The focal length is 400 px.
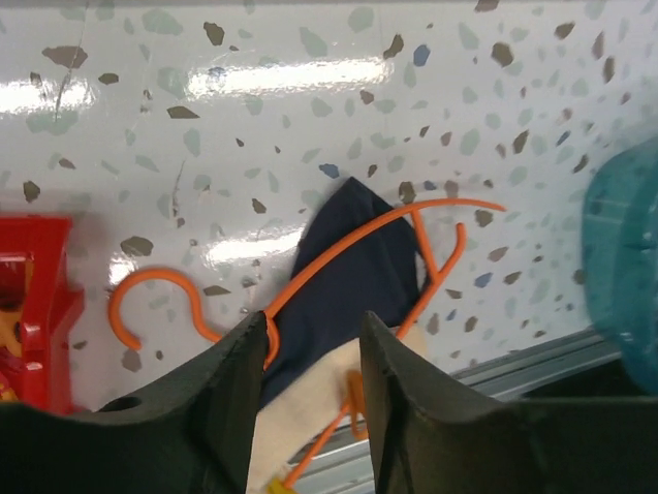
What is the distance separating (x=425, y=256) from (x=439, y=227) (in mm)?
42

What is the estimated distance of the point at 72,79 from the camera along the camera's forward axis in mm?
230

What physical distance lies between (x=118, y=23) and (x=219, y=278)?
0.539 ft

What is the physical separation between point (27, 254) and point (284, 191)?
0.494ft

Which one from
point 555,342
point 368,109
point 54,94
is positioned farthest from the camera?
point 555,342

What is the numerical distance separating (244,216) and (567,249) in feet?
0.992

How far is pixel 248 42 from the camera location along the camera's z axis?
25.2 cm

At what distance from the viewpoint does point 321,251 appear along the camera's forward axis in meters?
0.290

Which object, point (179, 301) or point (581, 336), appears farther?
point (581, 336)

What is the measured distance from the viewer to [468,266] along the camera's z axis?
1.132ft

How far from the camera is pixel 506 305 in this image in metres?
0.370

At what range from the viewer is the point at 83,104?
9.22 inches

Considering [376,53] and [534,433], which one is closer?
[534,433]

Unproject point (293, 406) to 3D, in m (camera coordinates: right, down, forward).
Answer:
(-0.025, 0.114, 0.285)

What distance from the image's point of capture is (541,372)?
0.407 meters

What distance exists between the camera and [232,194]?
0.272 metres

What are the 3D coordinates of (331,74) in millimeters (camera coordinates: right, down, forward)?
(1, -116, 272)

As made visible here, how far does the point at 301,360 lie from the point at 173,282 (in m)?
0.104

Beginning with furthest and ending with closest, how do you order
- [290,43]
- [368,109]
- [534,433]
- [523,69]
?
[523,69] > [368,109] > [290,43] > [534,433]

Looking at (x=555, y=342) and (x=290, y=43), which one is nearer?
(x=290, y=43)

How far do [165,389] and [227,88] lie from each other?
0.717ft

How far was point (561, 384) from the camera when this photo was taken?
41.5cm

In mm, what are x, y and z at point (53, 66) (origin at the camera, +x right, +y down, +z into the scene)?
(-154, -101, 226)
